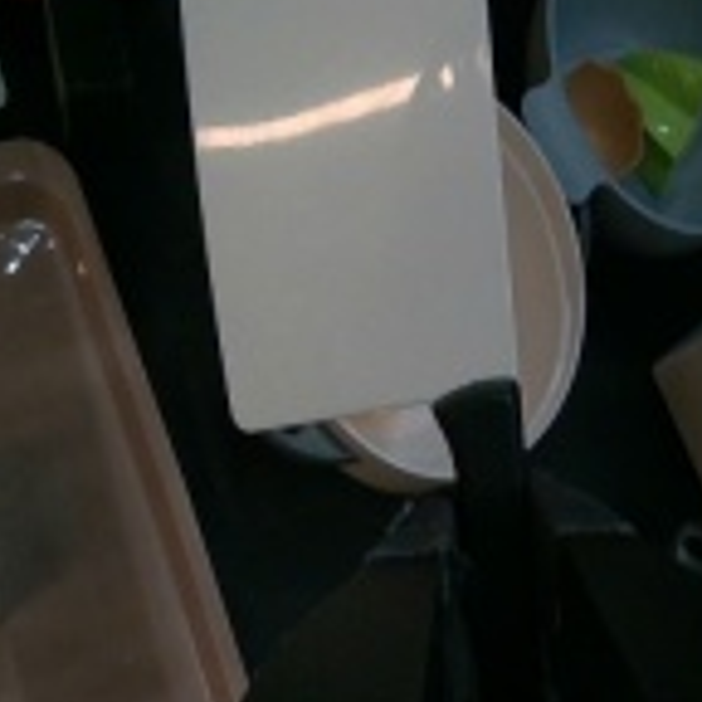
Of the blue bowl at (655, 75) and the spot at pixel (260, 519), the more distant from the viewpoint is the blue bowl at (655, 75).
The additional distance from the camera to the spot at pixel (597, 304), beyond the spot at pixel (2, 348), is 6.6 cm.
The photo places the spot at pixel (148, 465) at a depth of 28.9 cm.
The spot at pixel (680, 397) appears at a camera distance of 34.3 cm.
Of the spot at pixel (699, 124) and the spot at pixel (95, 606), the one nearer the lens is the spot at pixel (95, 606).
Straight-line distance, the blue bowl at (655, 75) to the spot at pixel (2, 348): 29.2 cm.
